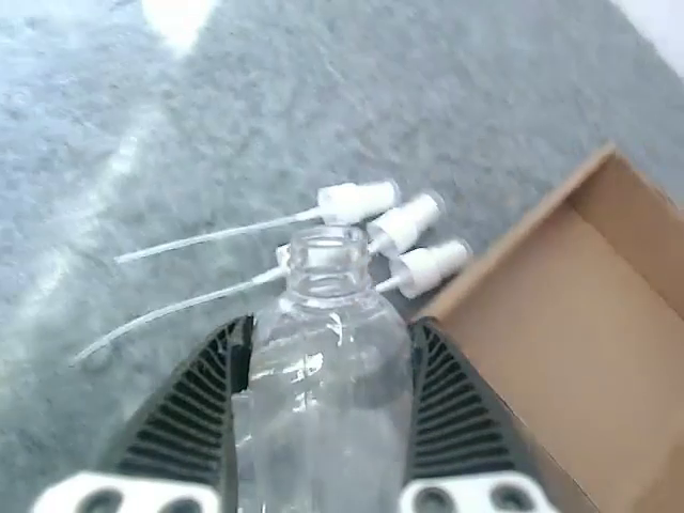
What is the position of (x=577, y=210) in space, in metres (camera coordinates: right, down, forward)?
(0.154, -0.032, 0.330)

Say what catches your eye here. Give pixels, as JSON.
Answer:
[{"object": "clear bottle", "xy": [326, 363]}]

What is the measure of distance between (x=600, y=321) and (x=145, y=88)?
0.306 meters

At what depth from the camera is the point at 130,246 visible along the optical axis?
0.243m

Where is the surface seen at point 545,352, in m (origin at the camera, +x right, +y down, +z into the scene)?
(0.116, 0.057, 0.289)

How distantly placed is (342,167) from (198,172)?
8.1 cm

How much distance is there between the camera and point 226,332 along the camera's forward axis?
0.396 ft

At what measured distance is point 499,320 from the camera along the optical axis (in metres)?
0.290

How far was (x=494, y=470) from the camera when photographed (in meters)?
0.083

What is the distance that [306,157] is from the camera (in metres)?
0.281

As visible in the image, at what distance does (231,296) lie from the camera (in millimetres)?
244

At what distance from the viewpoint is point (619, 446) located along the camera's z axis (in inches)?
10.88

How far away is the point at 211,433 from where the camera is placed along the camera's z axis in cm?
9.2

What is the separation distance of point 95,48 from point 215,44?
2.62 inches

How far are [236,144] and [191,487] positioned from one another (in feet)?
0.734
